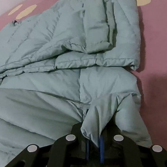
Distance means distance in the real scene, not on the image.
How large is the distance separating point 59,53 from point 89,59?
0.129 ft

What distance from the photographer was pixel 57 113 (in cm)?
12.0

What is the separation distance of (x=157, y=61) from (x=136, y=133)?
10.2 centimetres

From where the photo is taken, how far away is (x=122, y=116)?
0.093 m

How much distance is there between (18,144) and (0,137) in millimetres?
30

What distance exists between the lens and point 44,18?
0.744 feet

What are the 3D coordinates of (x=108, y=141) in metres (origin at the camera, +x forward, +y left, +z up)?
(0.075, -0.016, -0.039)

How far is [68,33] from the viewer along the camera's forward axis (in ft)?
0.521

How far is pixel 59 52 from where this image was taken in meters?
0.142

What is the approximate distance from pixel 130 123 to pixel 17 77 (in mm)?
156

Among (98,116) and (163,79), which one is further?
(163,79)

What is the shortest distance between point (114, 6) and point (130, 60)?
10.7 cm

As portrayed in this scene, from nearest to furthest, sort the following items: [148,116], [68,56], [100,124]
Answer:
[100,124] < [148,116] < [68,56]

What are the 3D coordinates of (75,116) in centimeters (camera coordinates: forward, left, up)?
(11.5, 0.7, -3.1)

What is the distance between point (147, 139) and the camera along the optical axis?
85 mm

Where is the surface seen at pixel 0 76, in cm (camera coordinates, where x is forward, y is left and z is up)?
(17.3, 13.9, 1.3)

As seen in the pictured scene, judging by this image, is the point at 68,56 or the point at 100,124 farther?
the point at 68,56

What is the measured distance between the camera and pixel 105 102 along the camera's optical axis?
98 mm

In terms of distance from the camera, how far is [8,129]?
0.116 metres

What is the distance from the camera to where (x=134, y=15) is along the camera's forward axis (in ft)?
0.492

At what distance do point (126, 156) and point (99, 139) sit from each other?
2.7 centimetres

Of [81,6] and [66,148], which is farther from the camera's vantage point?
[81,6]

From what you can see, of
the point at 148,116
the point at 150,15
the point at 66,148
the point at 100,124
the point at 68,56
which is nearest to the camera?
the point at 66,148
